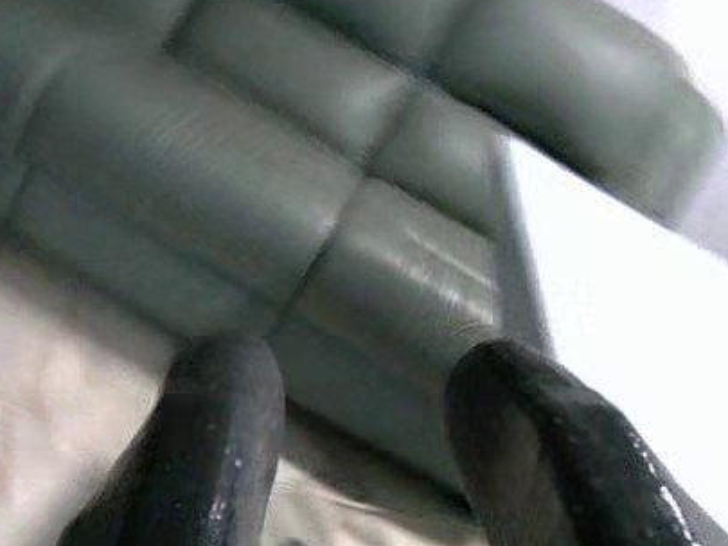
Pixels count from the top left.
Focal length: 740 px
(1) Guess how far the spot at <556, 331> is from the lens. No need to be exact. Tell me briefly.
Solution: 42 cm.
(2) Tell me the distance from the viewpoint to the spot at <35, 415>. No need to be exact. Tell me briefly.
Solution: Estimated at 101 cm.
(3) Give me the range from the camera to the spot at <572, 453>. No need to be exact. Tell me briefly.
Solution: 7 cm from the camera.
(4) Guess how far the spot at <311, 268> is from the lens. No need to be exact. Tell me briefly.
Solution: 112 cm, roughly.
(5) Give me the direct distance from the spot at <576, 387> to the spot at <35, 415>. No need to be exact. Tell me briefly.
Solution: Best guess: 107 cm.
(6) What's the range from the camera to the spot at <558, 476>? No need to be exact. Tell me briefly.
Solution: Looks like 7 cm.
